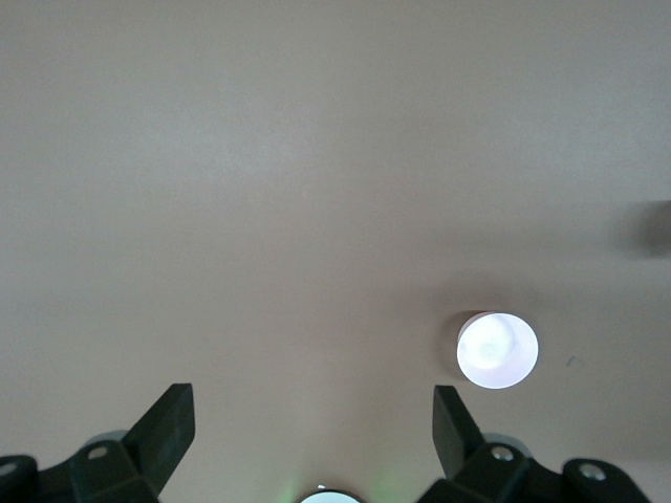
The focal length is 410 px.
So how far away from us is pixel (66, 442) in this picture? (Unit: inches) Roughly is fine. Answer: Roughly 28 inches from the viewpoint.
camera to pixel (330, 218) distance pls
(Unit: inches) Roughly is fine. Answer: About 24 inches from the camera.
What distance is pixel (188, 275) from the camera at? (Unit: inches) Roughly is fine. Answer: Estimated at 25 inches.
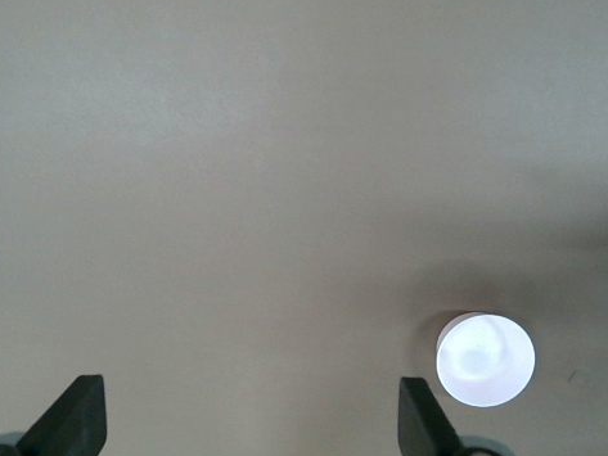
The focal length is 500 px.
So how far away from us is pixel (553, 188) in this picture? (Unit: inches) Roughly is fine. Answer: Roughly 25 inches from the viewpoint.
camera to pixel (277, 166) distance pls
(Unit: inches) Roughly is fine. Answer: About 24 inches from the camera.
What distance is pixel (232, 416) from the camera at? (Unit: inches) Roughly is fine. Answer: Estimated at 27 inches.
